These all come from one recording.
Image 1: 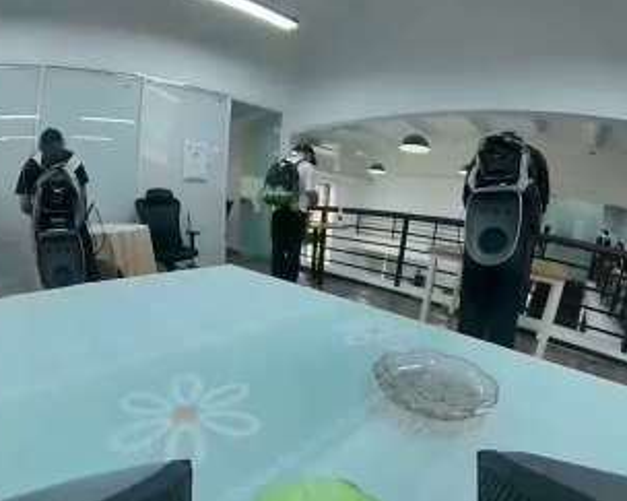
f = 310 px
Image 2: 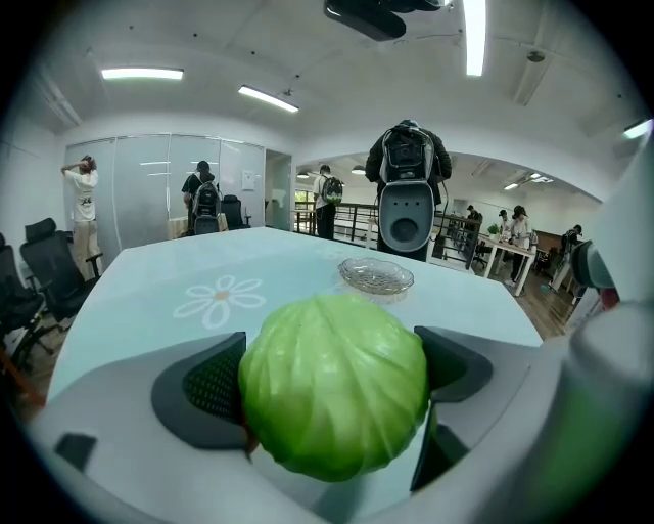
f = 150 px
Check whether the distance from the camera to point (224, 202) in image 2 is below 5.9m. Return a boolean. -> true
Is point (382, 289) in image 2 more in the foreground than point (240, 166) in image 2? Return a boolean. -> true
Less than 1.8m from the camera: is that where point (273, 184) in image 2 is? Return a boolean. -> false
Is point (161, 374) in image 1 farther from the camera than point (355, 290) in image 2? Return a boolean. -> true
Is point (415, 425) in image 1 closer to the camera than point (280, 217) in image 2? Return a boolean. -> true
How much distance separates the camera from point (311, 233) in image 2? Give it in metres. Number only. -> 3.7
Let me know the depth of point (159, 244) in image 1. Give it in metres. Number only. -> 3.0
